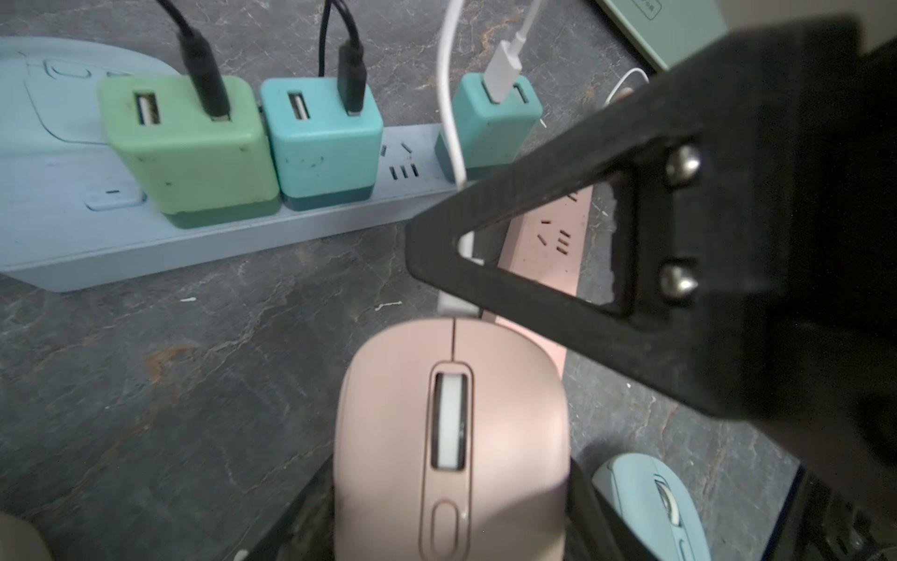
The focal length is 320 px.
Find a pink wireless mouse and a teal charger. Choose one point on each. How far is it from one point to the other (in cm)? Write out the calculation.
Pink wireless mouse: at (453, 442), depth: about 7.4 cm
Teal charger: at (325, 143), depth: about 11.4 cm
Gap in the image plane: about 9.4 cm
Depth gap = 11.4 - 7.4 = 4.0 cm
Total distance = sqrt(gap in the image plane^2 + depth gap^2) = sqrt(9.4^2 + 4.0^2) = 10.2 cm
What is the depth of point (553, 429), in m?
0.076
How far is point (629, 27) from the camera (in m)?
0.347
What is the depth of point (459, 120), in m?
0.154
